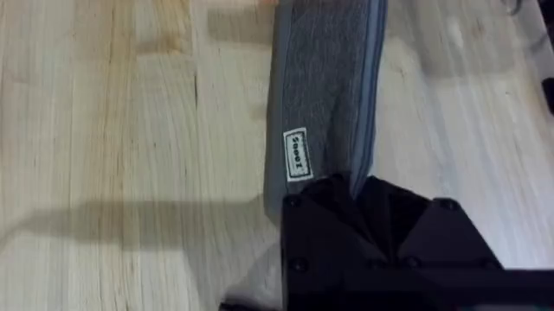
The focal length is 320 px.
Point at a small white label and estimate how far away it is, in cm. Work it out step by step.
Location: (297, 156)
Opposite edges: (295, 129), (300, 180)
Apparent span = √((300 − 295)² + (180 − 129)²) = 51 px
Real span ≈ 3.8 cm
Distance = focal length × real span ÷ apparent span = 320 × 3.8 ÷ 51 = 23.8 cm
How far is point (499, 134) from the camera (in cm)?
34.4
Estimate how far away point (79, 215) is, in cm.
22.0
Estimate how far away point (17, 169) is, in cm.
21.7
